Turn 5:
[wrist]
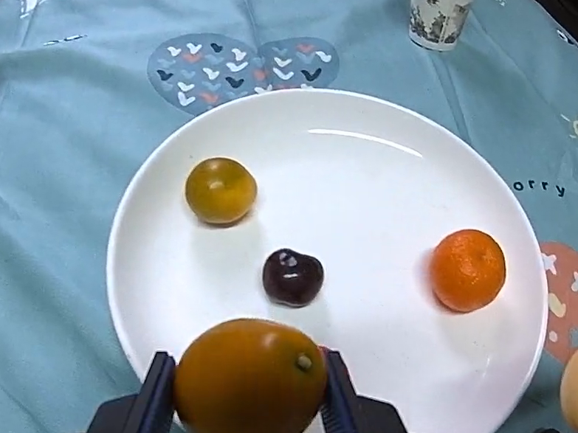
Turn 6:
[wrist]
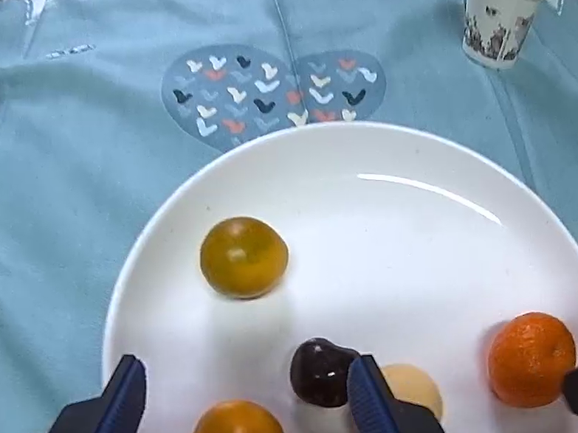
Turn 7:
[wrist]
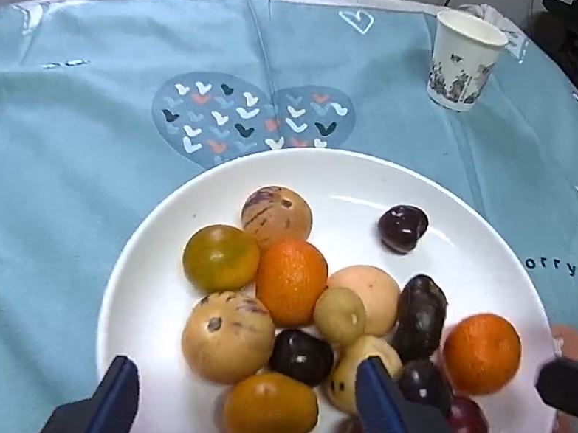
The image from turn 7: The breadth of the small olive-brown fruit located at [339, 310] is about 2.8 cm.
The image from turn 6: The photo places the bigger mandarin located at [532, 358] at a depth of 16.9 cm.
